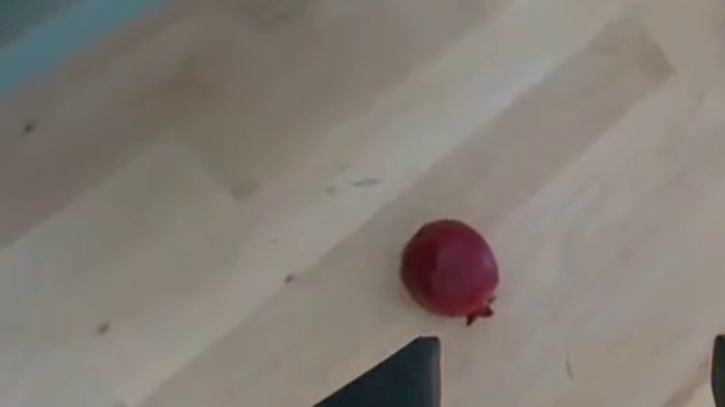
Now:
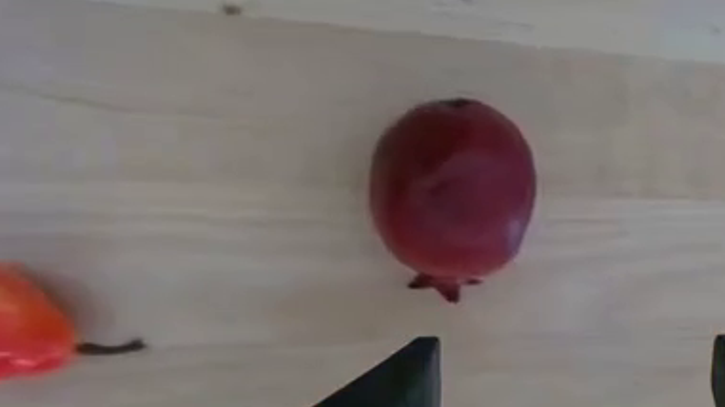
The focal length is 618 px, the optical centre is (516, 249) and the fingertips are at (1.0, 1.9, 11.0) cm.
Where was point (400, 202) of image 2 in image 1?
[432, 291]
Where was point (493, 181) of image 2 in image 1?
[462, 250]
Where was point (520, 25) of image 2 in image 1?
[412, 170]
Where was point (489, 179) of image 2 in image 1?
[460, 251]
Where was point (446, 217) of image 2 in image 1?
[454, 282]
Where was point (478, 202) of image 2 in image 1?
[462, 264]
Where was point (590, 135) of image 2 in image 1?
[486, 188]
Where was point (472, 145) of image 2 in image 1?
[441, 244]
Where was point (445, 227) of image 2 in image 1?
[458, 286]
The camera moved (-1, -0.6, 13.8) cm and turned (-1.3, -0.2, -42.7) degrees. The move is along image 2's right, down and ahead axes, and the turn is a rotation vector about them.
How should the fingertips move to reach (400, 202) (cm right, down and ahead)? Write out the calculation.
Same point in image 1: (432, 291)
Lens distortion: small
Without the rotation = (432, 291) rotated by (1.3, 0.2, 42.7) degrees = (433, 211)
Shift in x = 433 - 400 = 33 px
Pixels from centre = 433 - 516 = -83 px
Depth = (focal length · move right - pixels from centre · move ahead) / shift = (618 · (-1) - (-83) · 13.8) / 33 = (-618 - (-1145.4)) / 33 = 527.4 / 33 = 16.0 cm
Right of the camera = (x - centre x) · depth / focal length = (400 - 516) · 16.0 / 618 = -3.0 cm
Down from the camera = (y - centre y) · depth / focal length = (202 - 249) · 16.0 / 618 = -1.2 cm
From the fingertips = (right, down, depth) - fingertips = (-3.0, -1.2, 16.0) - (1.0, 1.9, 11.0) = (-4.0, -3.1, 5.0) cm
Between the fingers? no
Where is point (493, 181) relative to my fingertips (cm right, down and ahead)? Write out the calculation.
Same point in image 1: (462, 250)
Lens distortion: small
Without the rotation = (462, 250) rotated by (1.3, 0.2, 42.7) degrees = (483, 201)
Shift in y = 201 - 181 = 20 px
Pixels from centre = 201 - 249 = -48 px
Depth = (focal length · move down - pixels from centre · move ahead) / shift = (618 · (-0.6) - (-48) · 13.8) / 20 = (-370.8 - (-662.4)) / 20 = 291.6 / 20 = 14.6 cm
Right of the camera = (x - centre x) · depth / focal length = (493 - 516) · 14.6 / 618 = -0.5 cm
Down from the camera = (y - centre y) · depth / focal length = (181 - 249) · 14.6 / 618 = -1.6 cm
From the fingertips = (right, down, depth) - fingertips = (-0.5, -1.6, 14.6) - (1.0, 1.9, 11.0) = (-1.5, -3.5, 3.6) cm
Between the fingers? no
